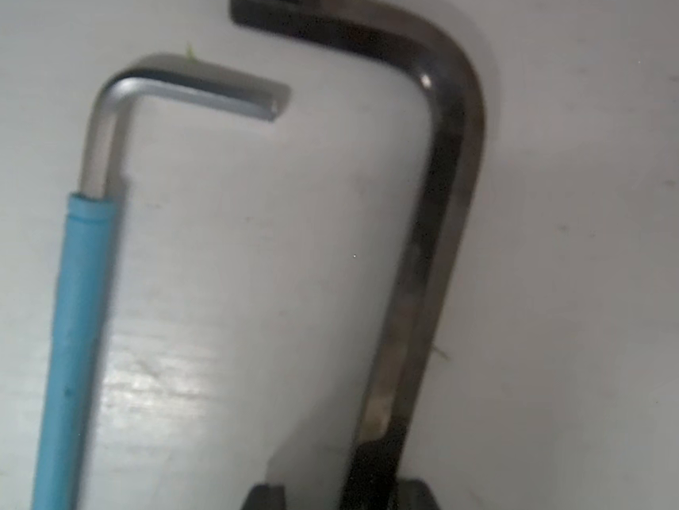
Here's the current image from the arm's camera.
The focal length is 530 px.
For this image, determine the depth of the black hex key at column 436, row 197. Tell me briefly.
Around 7.5 cm.
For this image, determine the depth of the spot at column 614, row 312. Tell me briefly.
Around 8.4 cm.
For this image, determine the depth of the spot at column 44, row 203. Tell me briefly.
Around 7.6 cm.
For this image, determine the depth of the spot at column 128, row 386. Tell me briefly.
Around 8.4 cm.
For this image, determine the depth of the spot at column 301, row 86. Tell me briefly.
Around 7.3 cm.
